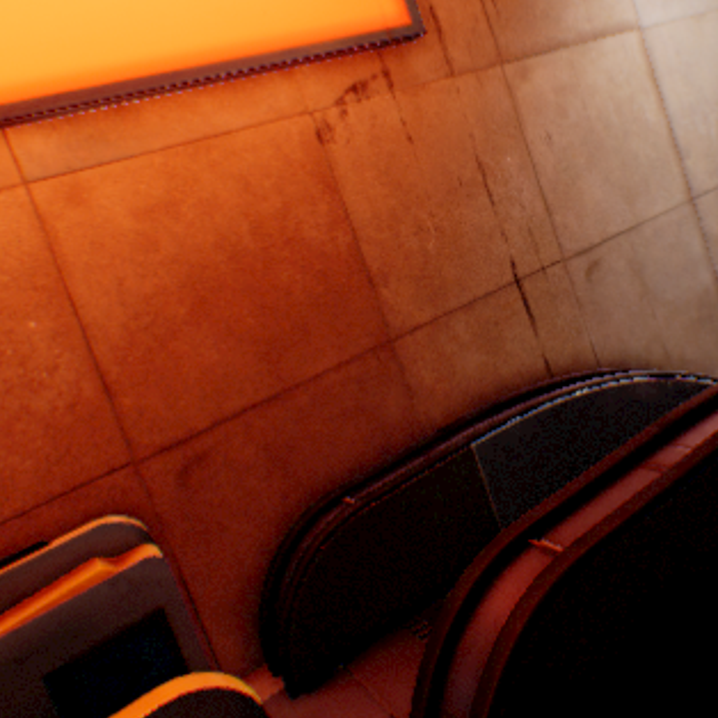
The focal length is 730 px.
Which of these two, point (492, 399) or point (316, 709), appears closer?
point (316, 709)

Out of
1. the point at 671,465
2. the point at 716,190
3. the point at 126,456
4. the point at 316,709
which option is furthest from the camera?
the point at 716,190

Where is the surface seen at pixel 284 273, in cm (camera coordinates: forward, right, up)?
(438, -40, 52)

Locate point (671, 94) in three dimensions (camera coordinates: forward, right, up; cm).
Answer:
(550, 259, 219)

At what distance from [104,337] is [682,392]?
12.1 feet

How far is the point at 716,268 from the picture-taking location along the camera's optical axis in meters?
5.78

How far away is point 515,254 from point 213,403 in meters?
2.18

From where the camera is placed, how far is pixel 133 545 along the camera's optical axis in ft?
12.2

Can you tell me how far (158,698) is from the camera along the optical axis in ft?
6.72

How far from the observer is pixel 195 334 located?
4.23 metres

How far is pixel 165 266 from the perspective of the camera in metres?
4.14

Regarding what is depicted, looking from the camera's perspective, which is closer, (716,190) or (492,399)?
(492,399)

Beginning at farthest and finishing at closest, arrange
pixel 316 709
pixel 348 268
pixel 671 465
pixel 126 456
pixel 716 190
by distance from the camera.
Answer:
1. pixel 716 190
2. pixel 348 268
3. pixel 126 456
4. pixel 316 709
5. pixel 671 465

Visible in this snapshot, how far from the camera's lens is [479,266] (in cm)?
488

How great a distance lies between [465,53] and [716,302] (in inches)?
119

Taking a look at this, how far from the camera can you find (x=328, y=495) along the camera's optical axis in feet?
14.4

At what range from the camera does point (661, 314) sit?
5549 millimetres

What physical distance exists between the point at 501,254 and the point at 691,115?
2.35 metres

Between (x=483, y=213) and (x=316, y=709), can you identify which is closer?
(x=316, y=709)

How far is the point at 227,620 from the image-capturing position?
4408 mm

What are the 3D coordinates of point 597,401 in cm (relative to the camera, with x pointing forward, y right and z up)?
(469, 157, -27)

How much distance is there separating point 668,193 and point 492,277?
1893 millimetres

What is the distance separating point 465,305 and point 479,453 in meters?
1.02
